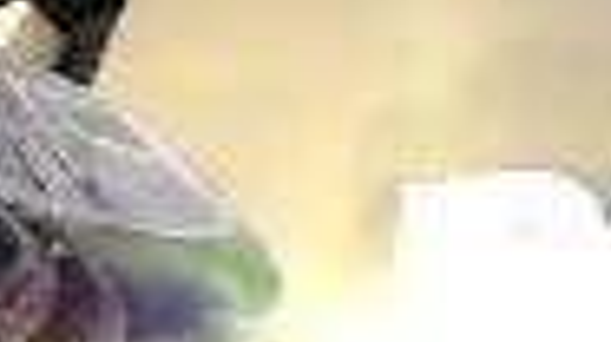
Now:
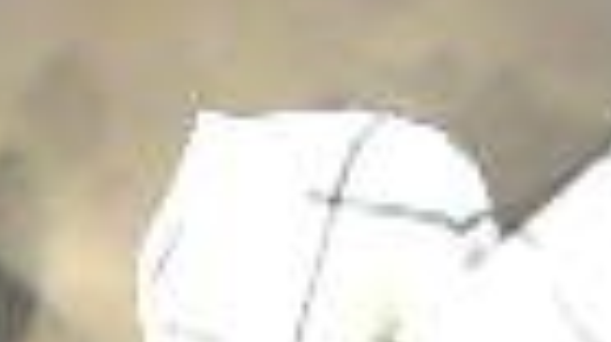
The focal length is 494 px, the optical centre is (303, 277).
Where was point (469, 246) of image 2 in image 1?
[601, 239]
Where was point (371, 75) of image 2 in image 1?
[506, 149]
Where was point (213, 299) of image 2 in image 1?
[477, 294]
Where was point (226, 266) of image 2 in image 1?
[478, 275]
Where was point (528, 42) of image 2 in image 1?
[590, 112]
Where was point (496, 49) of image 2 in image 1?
[573, 120]
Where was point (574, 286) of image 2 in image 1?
out of view
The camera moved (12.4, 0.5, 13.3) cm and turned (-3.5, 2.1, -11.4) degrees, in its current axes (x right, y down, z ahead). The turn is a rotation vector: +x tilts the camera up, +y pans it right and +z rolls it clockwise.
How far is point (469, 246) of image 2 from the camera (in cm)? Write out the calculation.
Match in image 1: (601, 239)
Lens distortion: too large to triangulate
Depth ≈ 15.0 cm
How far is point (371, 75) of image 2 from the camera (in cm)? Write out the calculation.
Match in image 1: (506, 149)
Lens distortion: too large to triangulate
Depth ≈ 21.2 cm
